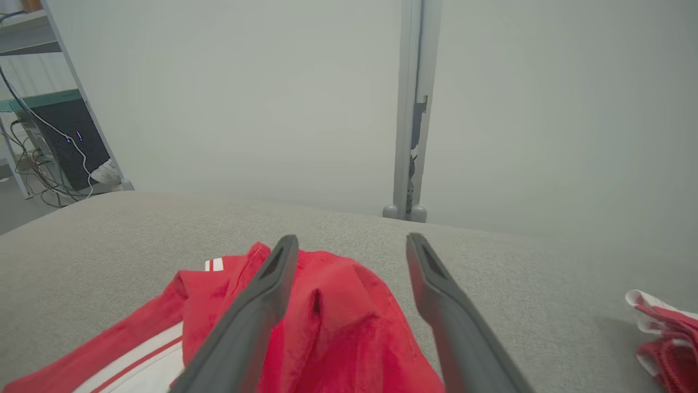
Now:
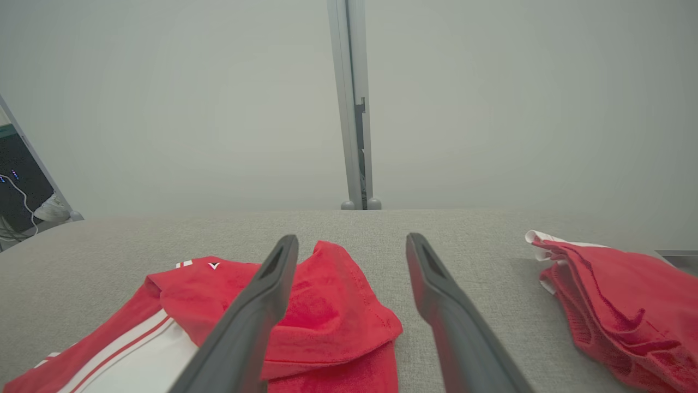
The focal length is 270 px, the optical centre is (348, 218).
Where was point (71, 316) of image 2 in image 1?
[97, 298]
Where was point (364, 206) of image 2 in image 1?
[407, 212]
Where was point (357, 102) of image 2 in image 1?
[418, 100]
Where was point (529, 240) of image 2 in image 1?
[631, 302]
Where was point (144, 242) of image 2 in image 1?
[181, 225]
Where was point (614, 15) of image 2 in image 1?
out of view
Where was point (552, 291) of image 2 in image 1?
[652, 372]
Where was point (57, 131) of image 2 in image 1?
[117, 100]
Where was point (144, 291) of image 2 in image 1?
[173, 288]
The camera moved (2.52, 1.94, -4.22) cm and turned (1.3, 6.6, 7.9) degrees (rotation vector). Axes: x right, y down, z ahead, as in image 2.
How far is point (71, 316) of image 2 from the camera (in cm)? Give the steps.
Match in image 1: (97, 298)
Lens distortion: too large to triangulate
Depth ≈ 28.1 cm
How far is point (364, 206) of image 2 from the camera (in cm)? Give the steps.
Match in image 1: (407, 212)
Lens distortion: small
Without the rotation = (407, 212) rotated by (-1.3, -6.6, -7.9) degrees = (374, 212)
Parallax in x = 374 - 364 = 10 px
Pixels from centre = 374 - 348 = 26 px
Depth = (focal length × move right - pixels from centre × move ahead) / parallax = (270 × 2.52 - 26 × (-4.22)) / 10 = (680.4 - (-109.72)) / 10 = 790.12 / 10 = 79.0 cm
